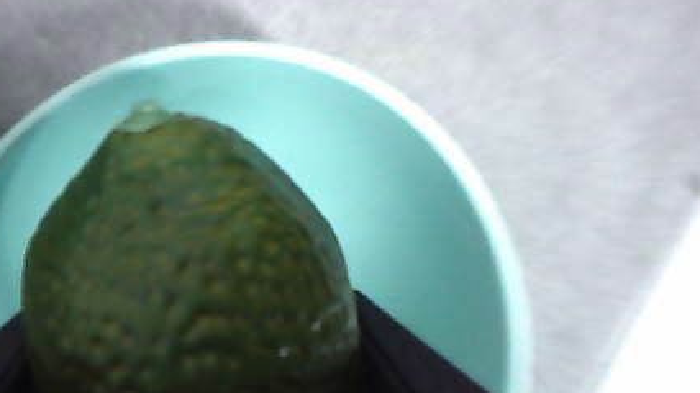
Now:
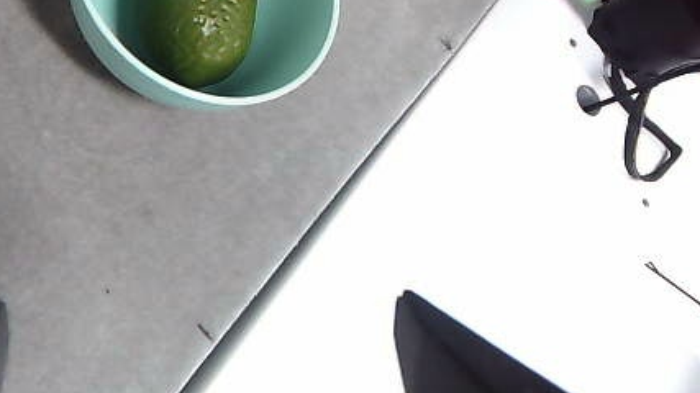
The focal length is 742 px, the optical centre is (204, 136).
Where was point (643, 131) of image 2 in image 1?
out of view
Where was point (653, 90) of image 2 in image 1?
out of view
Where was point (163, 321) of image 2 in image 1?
out of view
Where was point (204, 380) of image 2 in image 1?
out of view
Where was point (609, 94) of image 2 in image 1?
out of view
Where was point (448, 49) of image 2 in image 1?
[698, 196]
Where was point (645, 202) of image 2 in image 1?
out of view
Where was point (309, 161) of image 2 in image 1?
out of view
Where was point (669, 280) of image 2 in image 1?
out of view
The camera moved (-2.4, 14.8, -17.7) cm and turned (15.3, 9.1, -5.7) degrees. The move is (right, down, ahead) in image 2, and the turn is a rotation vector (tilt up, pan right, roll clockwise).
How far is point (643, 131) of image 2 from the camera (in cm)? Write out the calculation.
Same point in image 1: out of view, so can't triangulate
Depth by eye ≈ 46.6 cm
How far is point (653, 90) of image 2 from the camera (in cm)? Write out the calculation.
Same point in image 1: out of view, so can't triangulate
Depth by eye ≈ 48.2 cm
